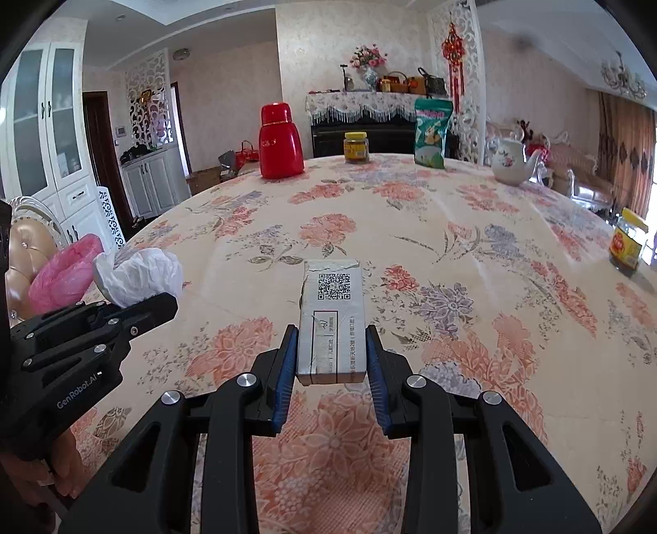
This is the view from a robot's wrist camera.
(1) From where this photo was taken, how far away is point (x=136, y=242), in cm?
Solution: 43.5 centimetres
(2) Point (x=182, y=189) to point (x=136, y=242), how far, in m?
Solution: 3.049 metres
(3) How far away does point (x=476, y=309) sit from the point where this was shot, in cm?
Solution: 21.8 centimetres
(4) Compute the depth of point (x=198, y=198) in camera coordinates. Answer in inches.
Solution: 25.4 inches
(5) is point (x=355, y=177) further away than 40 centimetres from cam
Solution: yes
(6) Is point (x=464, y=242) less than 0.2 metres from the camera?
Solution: no
